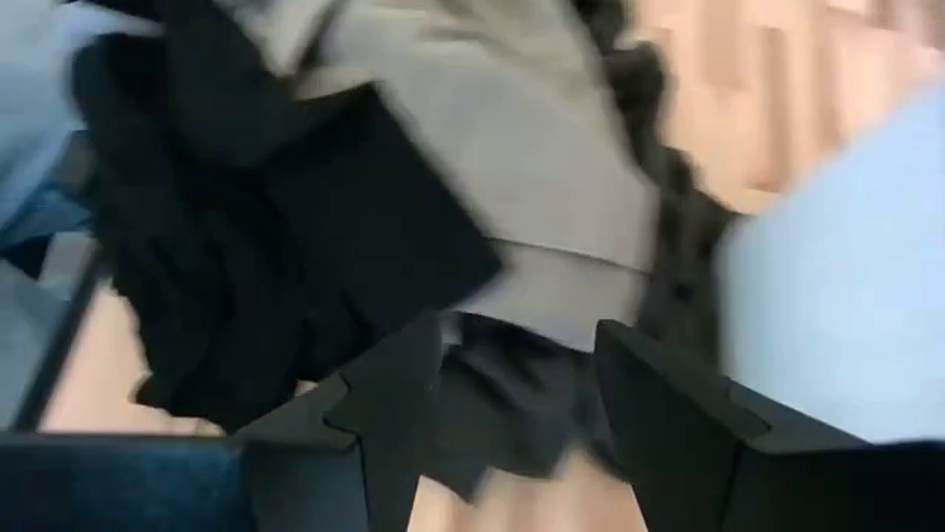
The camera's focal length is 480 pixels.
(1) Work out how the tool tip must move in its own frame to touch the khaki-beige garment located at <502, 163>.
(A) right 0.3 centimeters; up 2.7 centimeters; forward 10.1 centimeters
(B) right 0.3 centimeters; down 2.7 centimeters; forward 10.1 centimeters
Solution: A
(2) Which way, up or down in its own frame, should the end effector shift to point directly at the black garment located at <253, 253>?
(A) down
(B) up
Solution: A
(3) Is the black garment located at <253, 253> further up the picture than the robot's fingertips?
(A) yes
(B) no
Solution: A
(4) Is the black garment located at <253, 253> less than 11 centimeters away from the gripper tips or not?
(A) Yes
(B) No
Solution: B
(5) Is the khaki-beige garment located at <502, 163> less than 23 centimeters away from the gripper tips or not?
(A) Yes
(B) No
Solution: A
